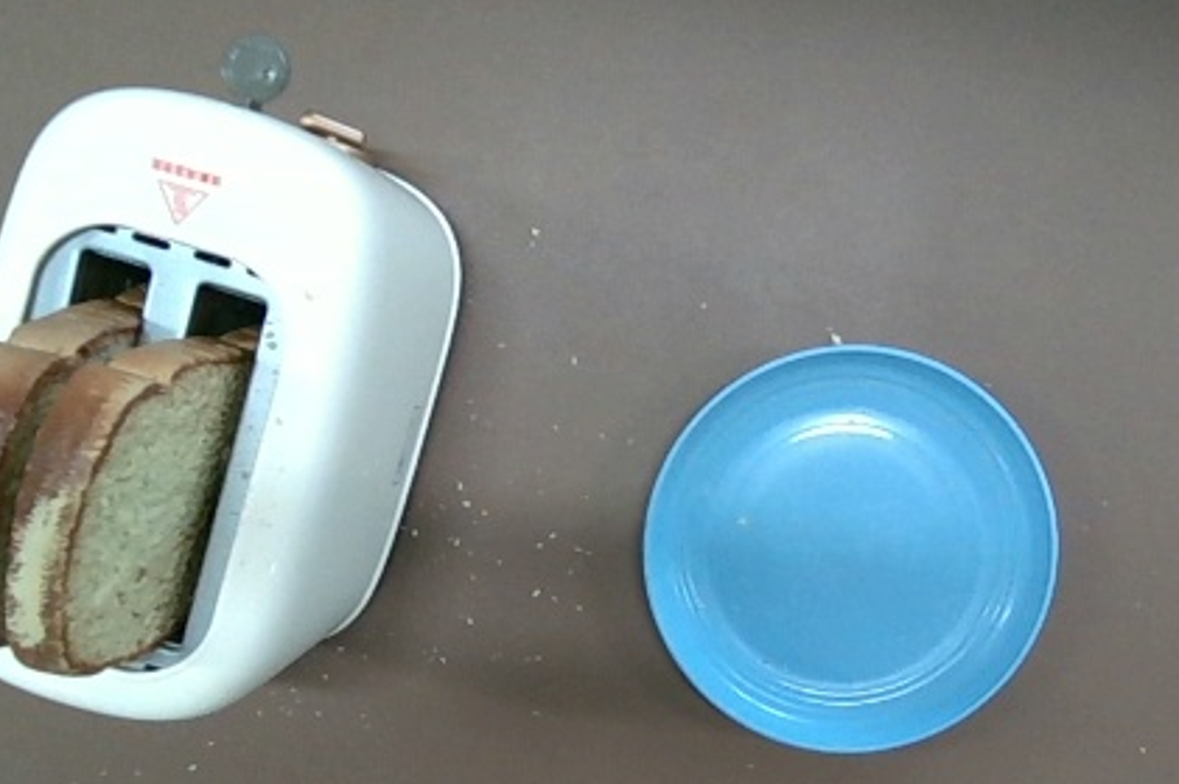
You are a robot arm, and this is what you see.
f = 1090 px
Give the 3D distance separating the bread slice at (119, 491) and the blue plate at (852, 544). Answer in m. Just the number.
0.333
Judging by the image, how wide do you think the blue plate at (852, 544) is in m? Just the number.
0.197
What's the distance from my viewpoint to the bread slice at (119, 491) in m? Just the number.
0.323
Tell which is farther away: the blue plate at (852, 544) or the white toaster at (250, 217).
blue plate
